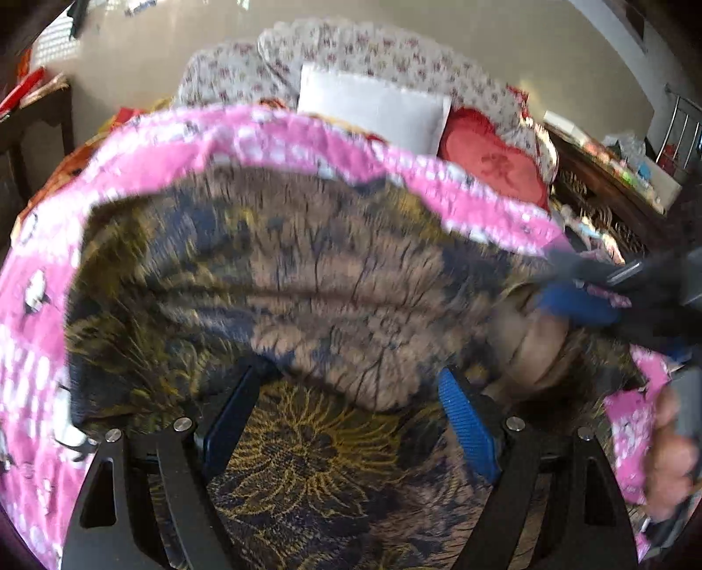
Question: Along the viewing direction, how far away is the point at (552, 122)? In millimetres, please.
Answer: 819 millimetres.

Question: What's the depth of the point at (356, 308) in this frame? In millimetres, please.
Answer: 152 millimetres.

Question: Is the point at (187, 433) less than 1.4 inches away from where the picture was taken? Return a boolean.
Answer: False

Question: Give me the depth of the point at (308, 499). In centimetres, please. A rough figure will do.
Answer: 10 centimetres.

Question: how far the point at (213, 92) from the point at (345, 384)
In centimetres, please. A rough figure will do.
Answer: 81 centimetres.

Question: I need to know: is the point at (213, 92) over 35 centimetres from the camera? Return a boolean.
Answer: True

